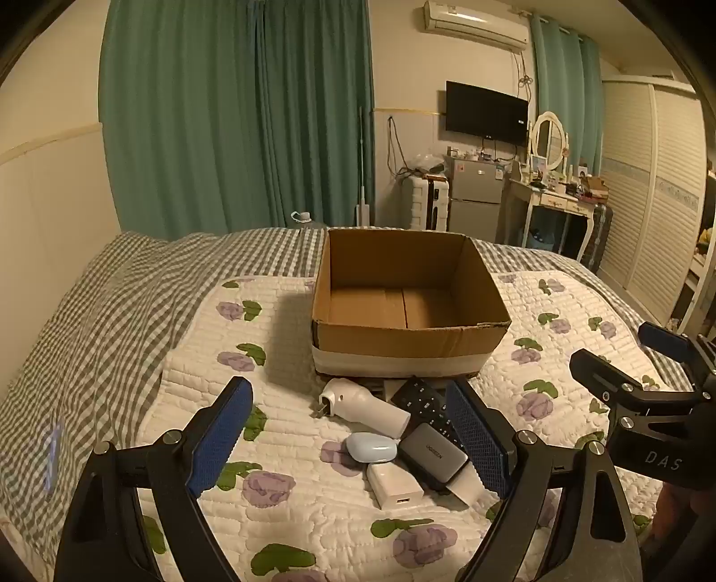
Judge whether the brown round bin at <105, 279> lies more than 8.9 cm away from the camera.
There isn't a brown round bin in this view.
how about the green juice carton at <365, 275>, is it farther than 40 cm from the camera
I don't see a green juice carton.
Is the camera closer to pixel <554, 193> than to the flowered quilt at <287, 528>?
no
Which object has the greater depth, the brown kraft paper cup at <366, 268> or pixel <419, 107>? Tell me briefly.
I can't tell, because I don't see any brown kraft paper cup.
